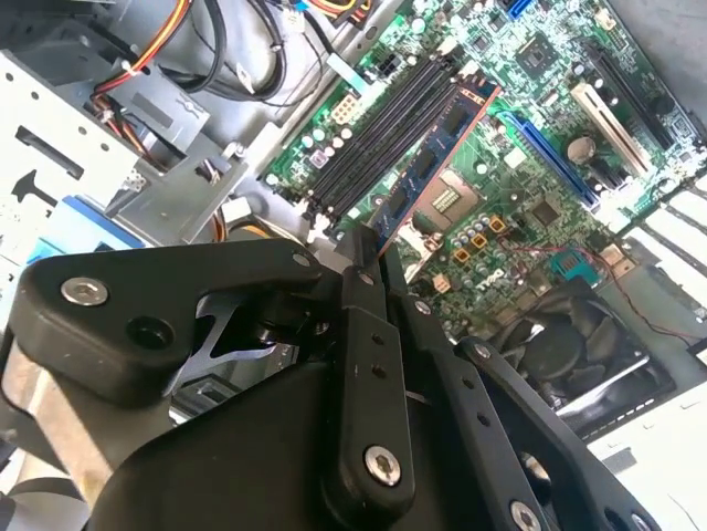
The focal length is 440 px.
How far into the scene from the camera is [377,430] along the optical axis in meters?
0.069

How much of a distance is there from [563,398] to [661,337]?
71 mm

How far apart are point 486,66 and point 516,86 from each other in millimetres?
26

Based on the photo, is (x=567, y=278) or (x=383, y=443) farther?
(x=567, y=278)

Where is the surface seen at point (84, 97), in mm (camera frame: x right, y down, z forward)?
(-172, -107, 277)

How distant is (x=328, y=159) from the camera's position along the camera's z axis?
0.326m

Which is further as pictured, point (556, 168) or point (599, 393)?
point (556, 168)

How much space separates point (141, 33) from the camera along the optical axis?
29.9 cm

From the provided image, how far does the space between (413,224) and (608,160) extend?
15.3 cm

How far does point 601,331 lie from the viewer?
0.897 feet

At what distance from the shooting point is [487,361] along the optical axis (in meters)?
0.109

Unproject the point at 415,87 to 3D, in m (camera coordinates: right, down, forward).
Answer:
(0.043, -0.121, 0.299)

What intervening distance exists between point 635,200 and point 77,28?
0.401m

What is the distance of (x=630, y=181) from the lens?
1.082 feet

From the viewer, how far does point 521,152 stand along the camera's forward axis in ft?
1.063

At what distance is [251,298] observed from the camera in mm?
99

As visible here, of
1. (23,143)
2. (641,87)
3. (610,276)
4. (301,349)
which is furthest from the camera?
(610,276)

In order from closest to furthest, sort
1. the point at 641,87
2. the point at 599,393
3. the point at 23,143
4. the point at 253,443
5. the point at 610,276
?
the point at 253,443 < the point at 23,143 < the point at 599,393 < the point at 641,87 < the point at 610,276

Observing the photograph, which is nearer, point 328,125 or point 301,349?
point 301,349

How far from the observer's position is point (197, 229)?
230 mm

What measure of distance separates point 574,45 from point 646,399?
0.227 meters

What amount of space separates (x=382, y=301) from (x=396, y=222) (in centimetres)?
4.2

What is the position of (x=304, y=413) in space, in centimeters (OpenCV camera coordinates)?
(-0.8, 2.5, 7.4)
